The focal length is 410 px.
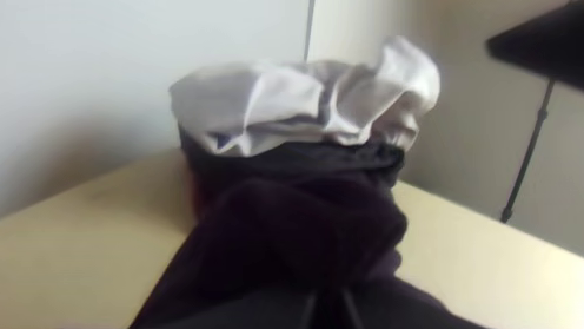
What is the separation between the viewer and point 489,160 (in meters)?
1.519

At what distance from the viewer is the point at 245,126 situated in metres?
0.383

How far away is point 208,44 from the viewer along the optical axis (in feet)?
2.371

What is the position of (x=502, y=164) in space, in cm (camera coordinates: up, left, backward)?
(0.3, -84.3, -148.3)

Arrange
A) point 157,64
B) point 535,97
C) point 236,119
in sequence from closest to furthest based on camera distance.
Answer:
1. point 236,119
2. point 157,64
3. point 535,97

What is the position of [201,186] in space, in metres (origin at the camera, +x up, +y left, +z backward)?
(-0.025, 0.101, -0.449)

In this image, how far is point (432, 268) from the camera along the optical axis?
1.299 ft

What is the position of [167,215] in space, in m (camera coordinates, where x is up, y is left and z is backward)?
(-0.057, 0.141, -0.444)

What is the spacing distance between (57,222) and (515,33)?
0.482 meters

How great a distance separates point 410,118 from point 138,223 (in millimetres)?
346

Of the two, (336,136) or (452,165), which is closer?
(336,136)

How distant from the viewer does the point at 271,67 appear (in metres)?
0.439

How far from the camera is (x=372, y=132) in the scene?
0.489 meters

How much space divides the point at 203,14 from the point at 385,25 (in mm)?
700

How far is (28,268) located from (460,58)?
1.565m

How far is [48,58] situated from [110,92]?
127 mm

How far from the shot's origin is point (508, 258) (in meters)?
0.412

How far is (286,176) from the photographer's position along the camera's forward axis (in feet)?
1.350

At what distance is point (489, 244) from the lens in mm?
436

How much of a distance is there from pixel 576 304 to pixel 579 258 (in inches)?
3.91

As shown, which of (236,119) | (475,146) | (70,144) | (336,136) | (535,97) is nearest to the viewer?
(236,119)

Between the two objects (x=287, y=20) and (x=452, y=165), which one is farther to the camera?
(x=452, y=165)

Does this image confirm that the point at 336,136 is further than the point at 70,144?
No
